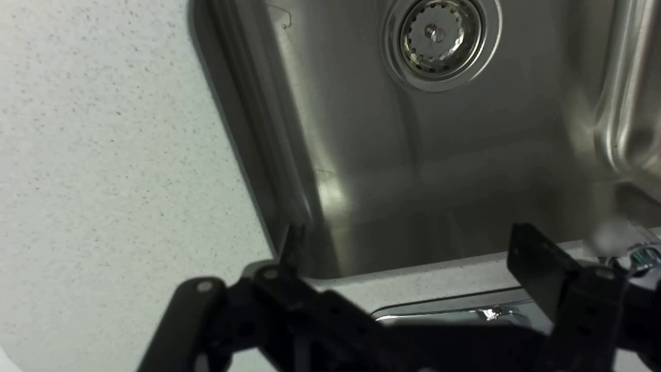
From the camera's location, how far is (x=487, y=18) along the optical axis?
0.375 metres

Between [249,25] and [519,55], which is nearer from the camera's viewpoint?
[249,25]

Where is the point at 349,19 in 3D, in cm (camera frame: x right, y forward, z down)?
(1.8, 37.6, -16.6)

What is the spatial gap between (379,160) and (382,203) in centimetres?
5.4

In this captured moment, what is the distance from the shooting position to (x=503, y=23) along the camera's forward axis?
1.242ft

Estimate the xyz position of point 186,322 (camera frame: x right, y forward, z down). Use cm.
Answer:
(-3.6, 9.4, 3.3)

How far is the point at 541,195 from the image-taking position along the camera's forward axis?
0.438 m

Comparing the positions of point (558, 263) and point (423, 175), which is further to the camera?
point (423, 175)

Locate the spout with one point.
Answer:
(643, 256)

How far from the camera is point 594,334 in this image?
8.3cm

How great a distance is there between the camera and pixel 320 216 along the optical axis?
1.502 ft

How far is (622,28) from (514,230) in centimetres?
32.6

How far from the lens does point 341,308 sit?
0.092m

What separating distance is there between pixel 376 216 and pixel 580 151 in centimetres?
24.1

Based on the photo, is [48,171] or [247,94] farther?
[247,94]

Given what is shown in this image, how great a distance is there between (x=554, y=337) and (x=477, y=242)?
1.015 ft

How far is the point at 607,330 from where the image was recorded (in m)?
0.084

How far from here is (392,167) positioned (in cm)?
45.0
